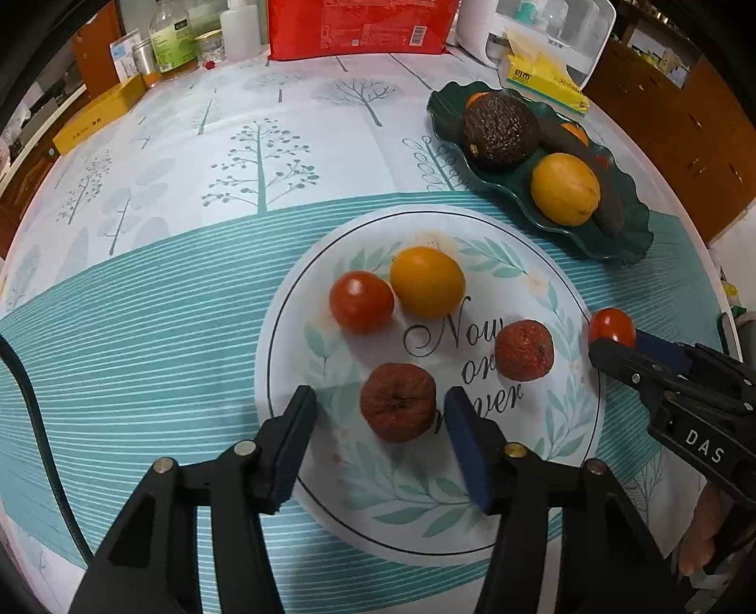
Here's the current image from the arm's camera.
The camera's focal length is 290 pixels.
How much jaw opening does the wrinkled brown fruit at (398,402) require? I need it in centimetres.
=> 2.9 centimetres.
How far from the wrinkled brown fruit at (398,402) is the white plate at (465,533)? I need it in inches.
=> 3.1 inches.
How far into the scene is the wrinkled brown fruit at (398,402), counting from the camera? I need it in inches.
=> 4.1 inches.
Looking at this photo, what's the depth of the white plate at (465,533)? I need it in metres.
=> 0.106 metres.
